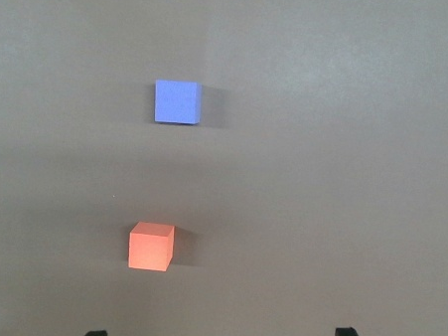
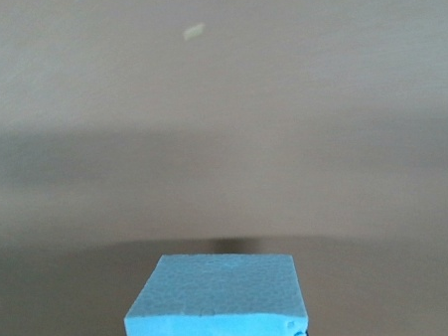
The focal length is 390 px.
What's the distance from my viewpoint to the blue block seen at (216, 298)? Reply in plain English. Its depth is about 130 mm.
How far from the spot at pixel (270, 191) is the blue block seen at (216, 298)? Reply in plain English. I'd say 89 mm.
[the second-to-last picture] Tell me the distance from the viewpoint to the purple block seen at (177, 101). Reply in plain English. About 580 mm.
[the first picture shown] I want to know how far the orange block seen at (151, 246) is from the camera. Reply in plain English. The depth is 620 mm.
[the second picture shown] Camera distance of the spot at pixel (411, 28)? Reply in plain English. Depth: 191 mm.
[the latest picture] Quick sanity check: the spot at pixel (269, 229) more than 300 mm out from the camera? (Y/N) N
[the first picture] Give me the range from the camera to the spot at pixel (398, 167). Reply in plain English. Somewhere near 623 mm.
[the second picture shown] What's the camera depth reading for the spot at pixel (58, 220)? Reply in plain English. It's about 215 mm away.
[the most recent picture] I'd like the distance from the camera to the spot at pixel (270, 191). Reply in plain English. Maybe 207 mm.
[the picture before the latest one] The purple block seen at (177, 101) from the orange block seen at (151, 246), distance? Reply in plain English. approx 233 mm
